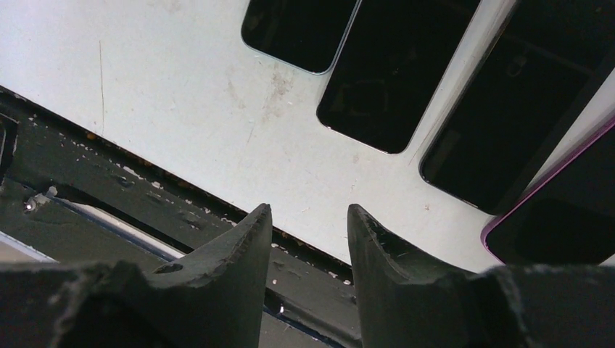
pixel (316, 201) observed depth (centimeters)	24.6
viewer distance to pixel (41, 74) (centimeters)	25.7
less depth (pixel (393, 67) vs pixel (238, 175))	pixel (393, 67)
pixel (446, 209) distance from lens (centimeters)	23.3
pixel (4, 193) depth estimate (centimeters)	28.1
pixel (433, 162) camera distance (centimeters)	22.3
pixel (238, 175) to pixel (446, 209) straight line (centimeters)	16.2
